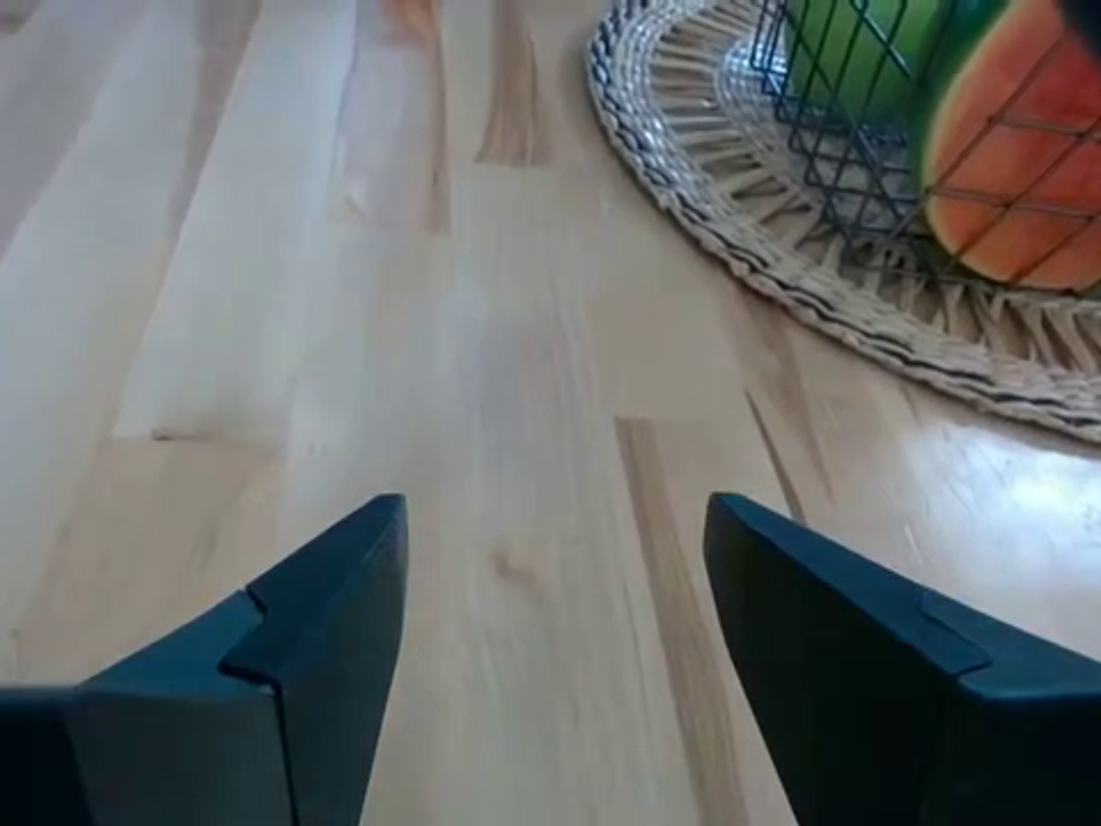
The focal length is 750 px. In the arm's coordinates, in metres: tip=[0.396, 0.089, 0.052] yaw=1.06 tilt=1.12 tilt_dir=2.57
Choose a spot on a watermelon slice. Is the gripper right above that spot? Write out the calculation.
Watermelon slice: pixel (1060, 170)
Where the gripper would land: (513, 710)
Gap right in the image ≈ 0.166 m
Gap up in the image ≈ 0.152 m
Image right, in the arm's axes = (cos(yaw), sin(yaw)) = (cos(1.06), sin(1.06)) = (0.489, 0.872)
Image up, in the arm's axes = (-sin(yaw), cos(yaw)) = (-0.872, 0.489)
Move = gap right × image right + gap up × image up = 0.166 × (0.489, 0.872) + 0.152 × (-0.872, 0.489) = (-0.051, 0.219) m
Target = tip + move = (0.396, 0.089) + (-0.051, 0.219) = (0.345, 0.308) m
Length of the move = √((-0.051)² + 0.219²) = 0.225 m
Lined up (within 0.02 m)? 0.225 ≥ 0.02, so no
